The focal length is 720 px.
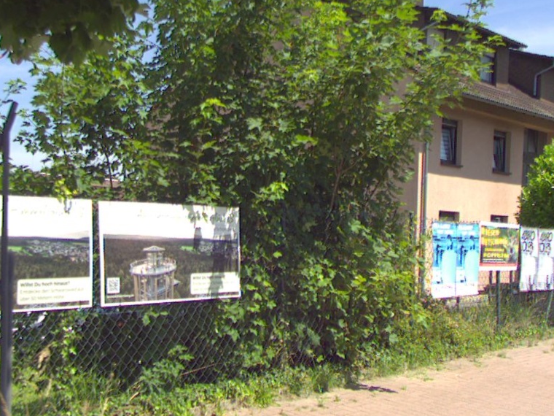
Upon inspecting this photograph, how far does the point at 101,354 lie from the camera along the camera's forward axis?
713 centimetres

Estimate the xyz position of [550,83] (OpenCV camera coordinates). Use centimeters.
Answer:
(1012, -443, 2917)

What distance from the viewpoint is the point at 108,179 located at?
6424 mm

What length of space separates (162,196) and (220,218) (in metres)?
0.50

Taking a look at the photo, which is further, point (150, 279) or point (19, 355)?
point (19, 355)

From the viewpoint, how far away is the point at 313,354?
6757 millimetres

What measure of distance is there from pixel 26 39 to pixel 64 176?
113 inches

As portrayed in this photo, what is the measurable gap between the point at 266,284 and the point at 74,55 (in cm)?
374

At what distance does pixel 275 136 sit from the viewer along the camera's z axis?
617cm

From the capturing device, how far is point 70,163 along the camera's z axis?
231 inches

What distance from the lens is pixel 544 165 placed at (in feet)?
62.9

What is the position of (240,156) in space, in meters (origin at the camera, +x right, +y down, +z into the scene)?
(-0.32, -0.41, 6.08)

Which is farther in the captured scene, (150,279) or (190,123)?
(190,123)

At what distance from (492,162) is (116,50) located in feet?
75.6

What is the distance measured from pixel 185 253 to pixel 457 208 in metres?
18.9

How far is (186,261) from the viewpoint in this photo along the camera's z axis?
5.40 metres

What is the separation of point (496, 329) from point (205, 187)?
18.0 feet

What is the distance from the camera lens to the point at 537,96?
2795cm

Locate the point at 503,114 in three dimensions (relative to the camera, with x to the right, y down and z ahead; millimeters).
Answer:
(7267, -2904, 25127)

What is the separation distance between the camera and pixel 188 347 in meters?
6.48

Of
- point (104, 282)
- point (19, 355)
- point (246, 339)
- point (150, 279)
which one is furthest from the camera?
point (246, 339)

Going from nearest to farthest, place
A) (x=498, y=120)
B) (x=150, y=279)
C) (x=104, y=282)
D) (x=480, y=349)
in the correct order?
1. (x=104, y=282)
2. (x=150, y=279)
3. (x=480, y=349)
4. (x=498, y=120)

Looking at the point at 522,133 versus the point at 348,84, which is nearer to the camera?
the point at 348,84
